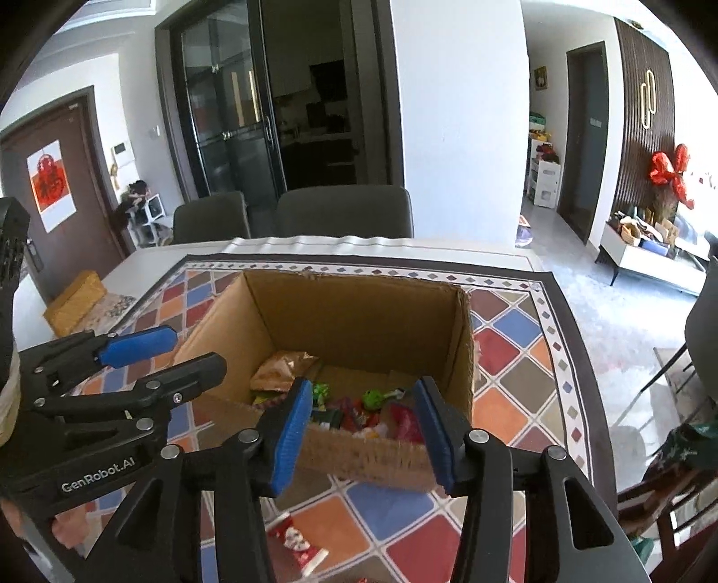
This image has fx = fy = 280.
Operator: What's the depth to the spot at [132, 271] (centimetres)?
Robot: 72.2 centimetres
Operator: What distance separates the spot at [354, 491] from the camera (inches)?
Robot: 9.3 inches
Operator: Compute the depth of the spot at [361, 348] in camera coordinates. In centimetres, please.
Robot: 31.6 centimetres
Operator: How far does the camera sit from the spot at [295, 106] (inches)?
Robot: 110.9 inches
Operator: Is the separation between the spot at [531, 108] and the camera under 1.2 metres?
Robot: no
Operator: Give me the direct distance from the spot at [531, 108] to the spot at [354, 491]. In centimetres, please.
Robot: 471.6 centimetres
